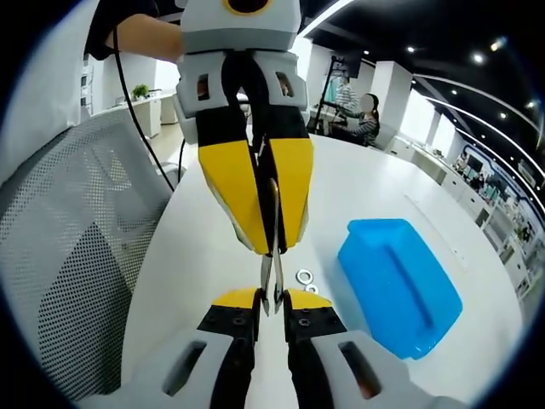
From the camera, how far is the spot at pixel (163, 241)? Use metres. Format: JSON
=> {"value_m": 0.181}
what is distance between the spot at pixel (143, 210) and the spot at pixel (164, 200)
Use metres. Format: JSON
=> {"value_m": 0.043}
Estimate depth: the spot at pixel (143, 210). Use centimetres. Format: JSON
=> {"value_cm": 20.8}
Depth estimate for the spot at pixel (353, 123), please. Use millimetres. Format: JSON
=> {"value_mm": 2002}
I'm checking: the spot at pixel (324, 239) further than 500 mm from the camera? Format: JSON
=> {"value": false}
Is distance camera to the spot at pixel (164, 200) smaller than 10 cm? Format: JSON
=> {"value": false}
